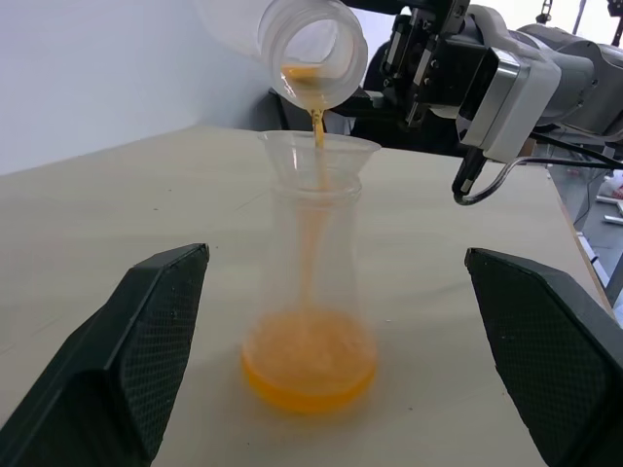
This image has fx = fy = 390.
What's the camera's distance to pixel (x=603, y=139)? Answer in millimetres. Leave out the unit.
267
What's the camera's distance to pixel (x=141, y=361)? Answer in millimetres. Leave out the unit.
63
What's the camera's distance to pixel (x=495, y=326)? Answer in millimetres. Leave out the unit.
86
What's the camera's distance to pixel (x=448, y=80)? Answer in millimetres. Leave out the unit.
194
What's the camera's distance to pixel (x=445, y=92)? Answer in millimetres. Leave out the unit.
198
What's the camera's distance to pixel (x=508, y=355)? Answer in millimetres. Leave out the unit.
81
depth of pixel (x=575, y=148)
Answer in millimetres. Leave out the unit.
294
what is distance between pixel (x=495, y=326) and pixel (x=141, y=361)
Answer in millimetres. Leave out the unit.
74
